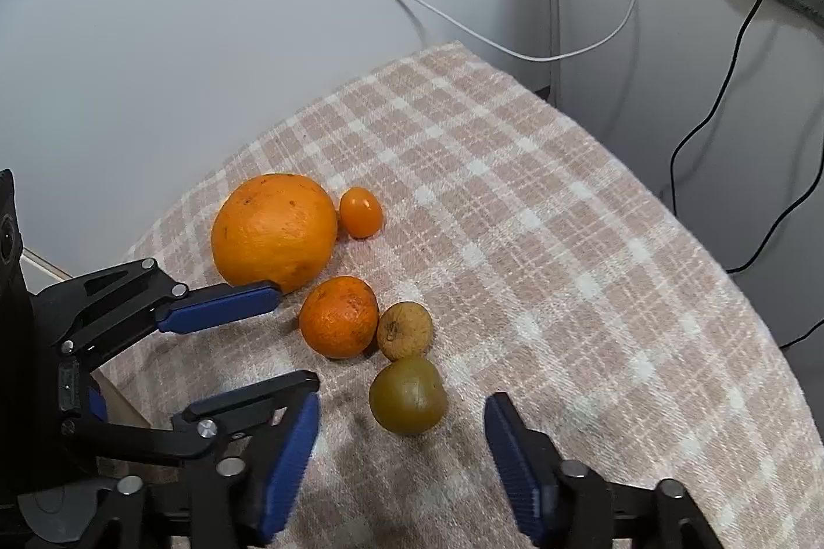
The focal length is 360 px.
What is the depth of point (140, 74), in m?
0.177
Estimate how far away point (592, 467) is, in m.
0.131
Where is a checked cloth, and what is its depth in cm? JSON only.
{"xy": [599, 266], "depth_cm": 16.2}
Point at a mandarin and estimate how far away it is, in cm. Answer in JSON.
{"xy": [339, 316], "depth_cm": 15.7}
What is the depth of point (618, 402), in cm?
13.8
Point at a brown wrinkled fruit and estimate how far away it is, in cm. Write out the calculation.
Pixel: (405, 331)
Opposite edges: (376, 336), (433, 324)
Size in pixels = √((433 - 376)² + (336 - 324)²) = 58 px
Actual size ≈ 2.7 cm
Depth = focal length · actual size / size in pixels = 360 · 2.7 / 58 = 16.8 cm
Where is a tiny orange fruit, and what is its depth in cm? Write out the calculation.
Pixel: (361, 212)
Opposite edges: (341, 221), (379, 202)
Size in pixels = √((379 - 341)² + (221 - 202)²) = 42 px
Actual size ≈ 2.4 cm
Depth = focal length · actual size / size in pixels = 360 · 2.4 / 42 = 20.6 cm
